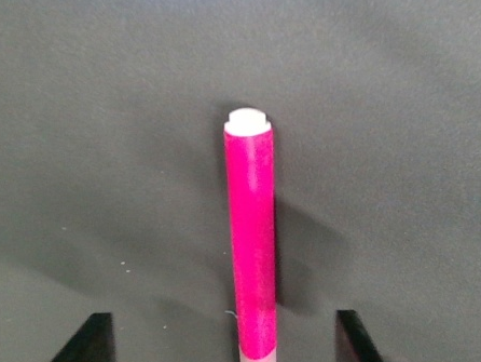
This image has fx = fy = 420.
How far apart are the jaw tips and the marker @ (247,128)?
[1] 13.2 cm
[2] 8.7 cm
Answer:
2
